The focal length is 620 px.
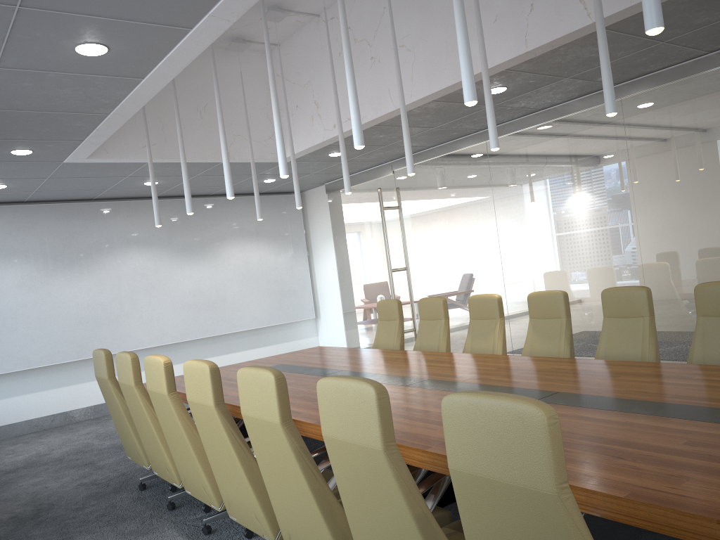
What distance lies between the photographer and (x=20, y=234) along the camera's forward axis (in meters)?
9.39

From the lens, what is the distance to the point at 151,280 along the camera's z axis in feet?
34.4

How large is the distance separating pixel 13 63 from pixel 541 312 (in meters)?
4.77

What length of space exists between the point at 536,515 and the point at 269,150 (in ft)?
24.2

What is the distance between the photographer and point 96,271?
9997mm

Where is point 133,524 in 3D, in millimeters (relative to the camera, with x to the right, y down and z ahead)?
(-1851, 2081, 5106)

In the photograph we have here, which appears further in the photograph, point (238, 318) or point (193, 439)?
point (238, 318)

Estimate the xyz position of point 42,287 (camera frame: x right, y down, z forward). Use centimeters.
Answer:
(-484, 27, 951)

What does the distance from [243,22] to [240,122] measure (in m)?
1.31

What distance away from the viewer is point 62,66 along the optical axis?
4.34 m

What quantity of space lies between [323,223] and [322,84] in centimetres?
450

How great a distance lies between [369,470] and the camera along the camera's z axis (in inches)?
98.7

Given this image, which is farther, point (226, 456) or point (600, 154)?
point (600, 154)

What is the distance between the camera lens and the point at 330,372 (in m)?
5.94

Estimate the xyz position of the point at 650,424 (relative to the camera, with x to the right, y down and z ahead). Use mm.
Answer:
(1437, 765, 3089)

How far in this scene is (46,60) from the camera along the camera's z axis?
13.8 feet

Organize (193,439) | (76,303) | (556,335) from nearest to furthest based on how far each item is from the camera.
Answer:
(193,439)
(556,335)
(76,303)

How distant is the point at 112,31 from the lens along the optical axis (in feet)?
12.7

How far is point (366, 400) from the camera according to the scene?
2.43m

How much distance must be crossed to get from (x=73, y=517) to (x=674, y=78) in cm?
716

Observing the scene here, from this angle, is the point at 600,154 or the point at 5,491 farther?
the point at 600,154

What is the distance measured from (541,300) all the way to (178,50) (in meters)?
3.84

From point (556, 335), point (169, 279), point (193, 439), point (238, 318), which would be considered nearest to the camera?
point (193, 439)
